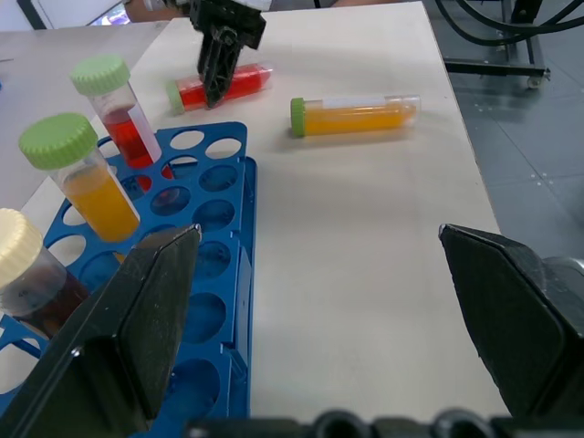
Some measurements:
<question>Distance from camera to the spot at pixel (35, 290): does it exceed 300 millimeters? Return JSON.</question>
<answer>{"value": false}</answer>
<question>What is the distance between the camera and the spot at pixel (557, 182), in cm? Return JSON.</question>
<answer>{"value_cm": 118.2}</answer>
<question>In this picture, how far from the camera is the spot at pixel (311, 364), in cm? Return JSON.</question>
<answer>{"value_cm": 20.1}</answer>
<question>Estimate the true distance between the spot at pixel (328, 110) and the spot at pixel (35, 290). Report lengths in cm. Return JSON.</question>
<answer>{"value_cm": 25.9}</answer>
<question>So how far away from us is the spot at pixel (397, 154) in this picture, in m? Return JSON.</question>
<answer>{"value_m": 0.310}</answer>
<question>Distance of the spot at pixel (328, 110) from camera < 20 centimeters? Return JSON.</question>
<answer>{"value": false}</answer>
